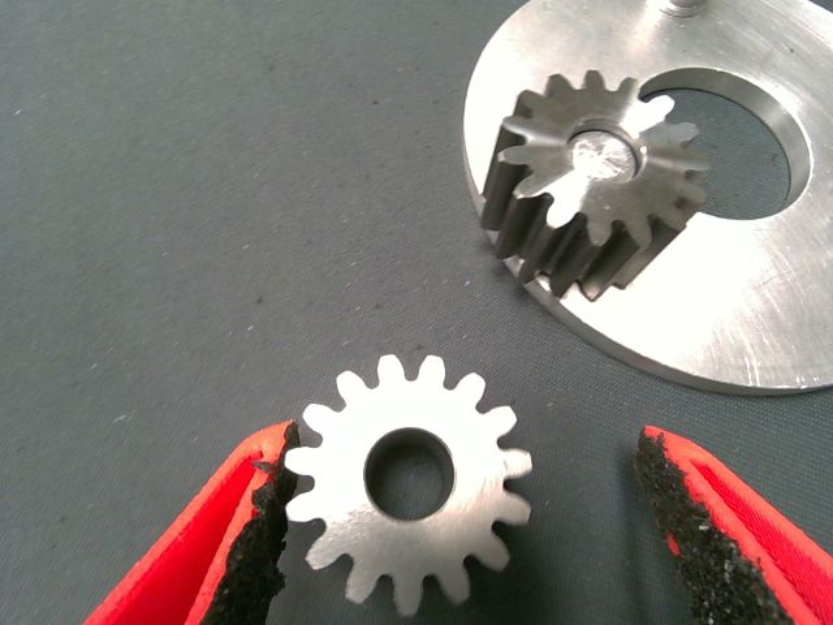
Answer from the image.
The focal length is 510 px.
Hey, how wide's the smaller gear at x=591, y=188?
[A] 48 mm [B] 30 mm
A
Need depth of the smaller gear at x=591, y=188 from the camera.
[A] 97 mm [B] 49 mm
A
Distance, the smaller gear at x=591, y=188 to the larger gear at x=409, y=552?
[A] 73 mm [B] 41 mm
A
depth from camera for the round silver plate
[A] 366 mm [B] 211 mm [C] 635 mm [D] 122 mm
D
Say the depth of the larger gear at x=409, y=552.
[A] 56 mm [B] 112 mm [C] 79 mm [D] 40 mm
C
